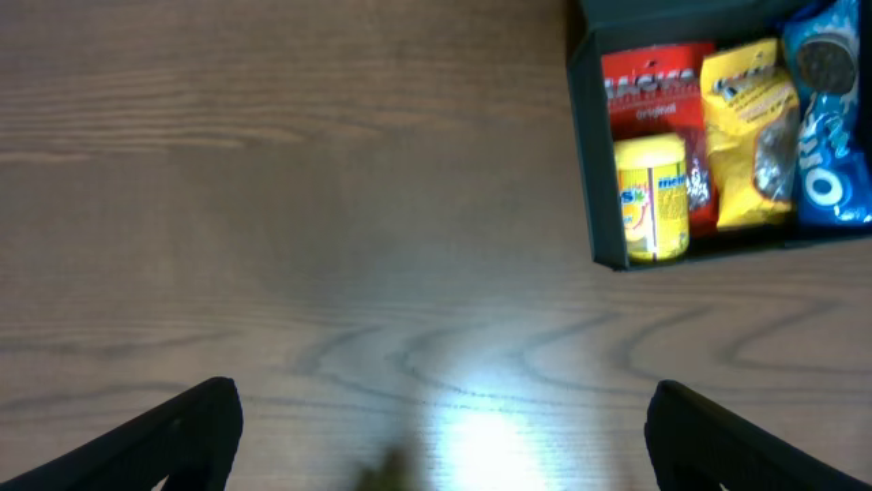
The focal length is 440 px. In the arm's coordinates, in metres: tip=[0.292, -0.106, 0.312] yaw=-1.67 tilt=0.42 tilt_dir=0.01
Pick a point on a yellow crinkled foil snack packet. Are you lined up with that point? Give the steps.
Yellow crinkled foil snack packet: at (750, 93)
Where the gripper would land: (454, 269)
Offset right in the picture ≈ 0.232 m
Offset up in the picture ≈ 0.147 m
Picture right, in the arm's axes = (cos(yaw), sin(yaw)) = (cos(-1.67), sin(-1.67)) = (-0.099, -0.995)
Picture up, in the arm's axes = (-sin(yaw), cos(yaw)) = (0.995, -0.099)
Move = offset right × picture right + offset up × picture up = 0.232 × (-0.099, -0.995) + 0.147 × (0.995, -0.099) = (0.123, -0.245) m
New position = tip + move = (0.292, -0.106) + (0.123, -0.245) = (0.415, -0.351) m
Distance to move = √(0.123² + (-0.245)²) = 0.274 m
Lined up (within 0.02 m)? 0.274 ≥ 0.02, so no
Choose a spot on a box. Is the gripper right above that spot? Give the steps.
Box: at (631, 25)
Where the gripper would land: (454, 269)
Offset right in the picture ≈ 0.129 m
Offset up in the picture ≈ 0.189 m
Picture right, in the arm's axes = (cos(yaw), sin(yaw)) = (cos(-1.67), sin(-1.67)) = (-0.099, -0.995)
Picture up, in the arm's axes = (-sin(yaw), cos(yaw)) = (0.995, -0.099)
Move = offset right × picture right + offset up × picture up = 0.129 × (-0.099, -0.995) + 0.189 × (0.995, -0.099) = (0.175, -0.147) m
New position = tip + move = (0.292, -0.106) + (0.175, -0.147) = (0.467, -0.253) m
Distance to move = √(0.175² + (-0.147)²) = 0.229 m
Lined up (within 0.02 m)? 0.229 ≥ 0.02, so no
